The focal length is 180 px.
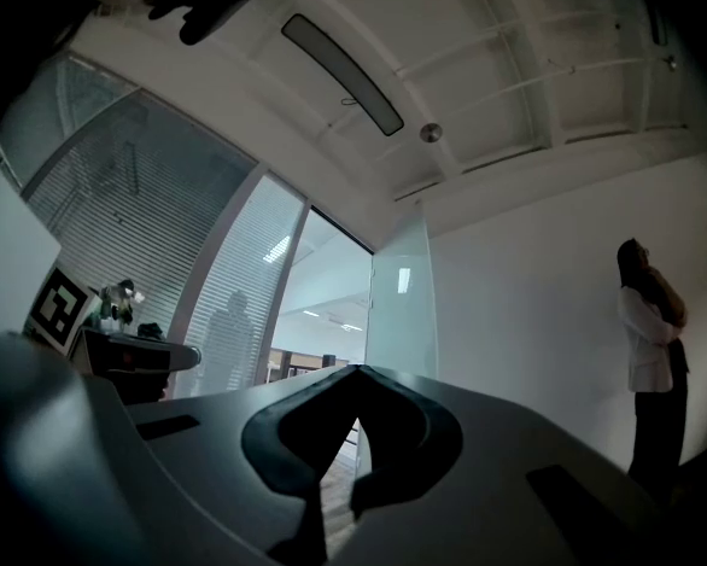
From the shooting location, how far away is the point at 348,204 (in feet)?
5.83

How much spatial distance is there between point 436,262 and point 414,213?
67.5cm

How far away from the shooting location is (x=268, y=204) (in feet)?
3.73

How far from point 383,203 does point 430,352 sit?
2121mm

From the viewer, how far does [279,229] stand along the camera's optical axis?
3.835 feet

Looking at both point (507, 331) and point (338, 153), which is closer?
point (507, 331)

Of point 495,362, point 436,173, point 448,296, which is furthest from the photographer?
point 436,173

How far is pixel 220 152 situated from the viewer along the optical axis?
35.16 inches

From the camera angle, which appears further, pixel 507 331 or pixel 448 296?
pixel 448 296

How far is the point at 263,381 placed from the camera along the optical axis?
0.88 meters

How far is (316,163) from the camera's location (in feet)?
5.13

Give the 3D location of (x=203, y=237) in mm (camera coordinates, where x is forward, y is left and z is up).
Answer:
(794, 792, 234)

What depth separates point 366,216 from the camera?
78.12 inches

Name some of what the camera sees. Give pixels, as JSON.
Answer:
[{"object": "open glass door", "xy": [401, 310]}]

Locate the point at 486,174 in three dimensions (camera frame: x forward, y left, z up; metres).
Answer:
(1.731, -1.645, 1.341)

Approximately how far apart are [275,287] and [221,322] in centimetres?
37.1

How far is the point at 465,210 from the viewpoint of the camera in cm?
180.7

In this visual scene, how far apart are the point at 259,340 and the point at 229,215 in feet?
2.43
